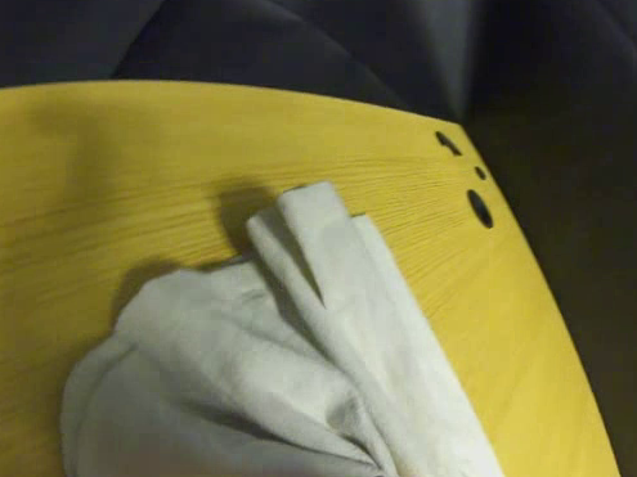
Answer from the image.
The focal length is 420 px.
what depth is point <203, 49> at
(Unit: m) Roughly 0.500 m.
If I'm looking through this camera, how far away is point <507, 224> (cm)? I'd say 54.4 cm.
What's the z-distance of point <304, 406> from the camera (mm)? Looks like 141 mm.
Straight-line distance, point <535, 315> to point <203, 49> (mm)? That's roughly 596 mm.
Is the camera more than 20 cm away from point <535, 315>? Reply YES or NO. YES
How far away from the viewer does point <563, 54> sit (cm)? 41.9 cm, roughly.
